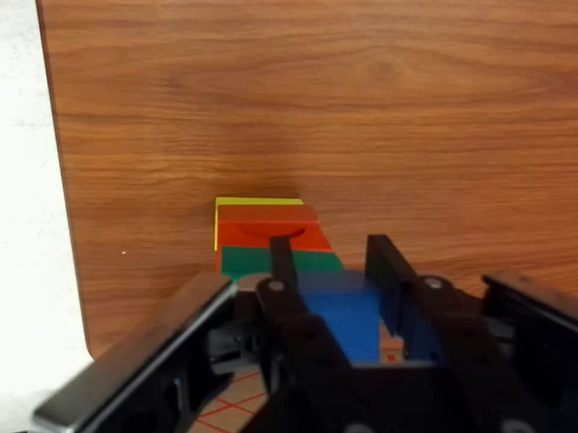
Q1. Please compute the straight-line distance between the surface at (65, 138) and the surface at (321, 138). (Unit: centimetres) Tell me briefly.
A1. My estimate is 16.9 cm.

Q2. At what distance from the camera does the surface at (164, 328) appear in centimetres? Tell me briefly.
A2. About 10.8 cm.

Q3. Between the surface at (65, 138) and the surface at (565, 227), how much farther out is the latter in centimetres? Tell me briefly.
A3. Around 7.5 cm, I think.

Q4. How far apart are the surface at (300, 210) and the surface at (565, 227) in real space, point to point in centimetres? Tell me briefly.
A4. Estimated: 22.0 cm.

Q5. From where this photo was taken, how far away is the surface at (538, 32) in centimetres? Tell me briefly.
A5. It's roughly 29.9 cm from the lens.

Q6. depth of the surface at (300, 210)
(Unit: centimetres) Tell me briefly.
A6. 27.4 cm, roughly.

Q7. From the camera, how far is the surface at (490, 142) in centimetres? Tell me briefly.
A7. It's roughly 32.1 cm from the lens.

